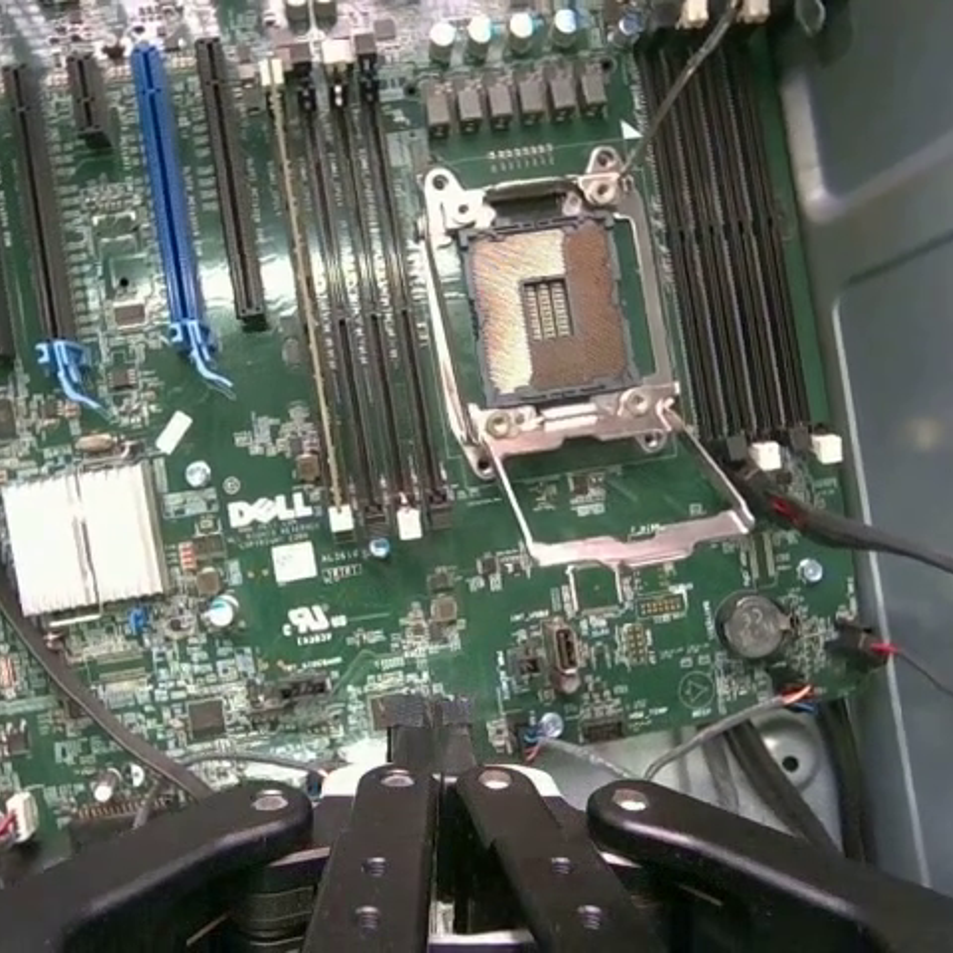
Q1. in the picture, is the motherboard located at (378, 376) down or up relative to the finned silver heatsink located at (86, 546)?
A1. Up.

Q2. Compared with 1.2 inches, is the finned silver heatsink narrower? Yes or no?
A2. No.

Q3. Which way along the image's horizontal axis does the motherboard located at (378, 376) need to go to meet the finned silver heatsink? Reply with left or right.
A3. Left.

